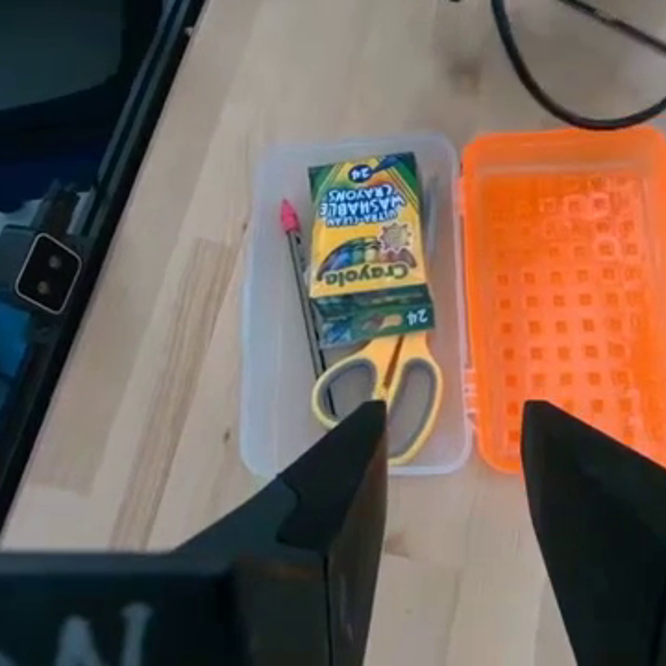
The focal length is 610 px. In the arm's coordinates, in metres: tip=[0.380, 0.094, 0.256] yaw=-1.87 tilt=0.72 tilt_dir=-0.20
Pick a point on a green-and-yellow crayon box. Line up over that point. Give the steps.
Green-and-yellow crayon box: at (363, 250)
Spot straight below the gripper: (450, 521)
Offset right in the picture: about -0.047 m
Offset up in the picture: about 0.154 m
Picture right, in the arm's axes = (cos(yaw), sin(yaw)) = (cos(-1.87), sin(-1.87)) = (-0.295, -0.956)
Picture up, in the arm's axes = (-sin(yaw), cos(yaw)) = (0.956, -0.295)
Move = offset right * picture right + offset up * picture up = -0.047 * (-0.295, -0.956) + 0.154 * (0.956, -0.295) = (0.161, 0.000) m
New position = tip + move = (0.380, 0.094) + (0.161, 0.000) = (0.541, 0.094) m
Length of the move = sqrt(0.161^2 + 0.000^2) = 0.161 m
Lined up already (within 0.02 m)? 0.161 >= 0.02, so no
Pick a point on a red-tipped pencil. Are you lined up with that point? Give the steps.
Red-tipped pencil: at (298, 269)
Spot straight below the gripper: (450, 521)
Offset right in the picture: about -0.095 m
Offset up in the picture: about 0.160 m
Picture right, in the arm's axes = (cos(yaw), sin(yaw)) = (cos(-1.87), sin(-1.87)) = (-0.295, -0.956)
Picture up, in the arm's axes = (-sin(yaw), cos(yaw)) = (0.956, -0.295)
Move = offset right * picture right + offset up * picture up = -0.095 * (-0.295, -0.956) + 0.160 * (0.956, -0.295) = (0.181, 0.044) m
New position = tip + move = (0.380, 0.094) + (0.181, 0.044) = (0.561, 0.138) m
Length of the move = sqrt(0.181^2 + 0.044^2) = 0.186 m
Lined up (within 0.02 m)? 0.186 >= 0.02, so no
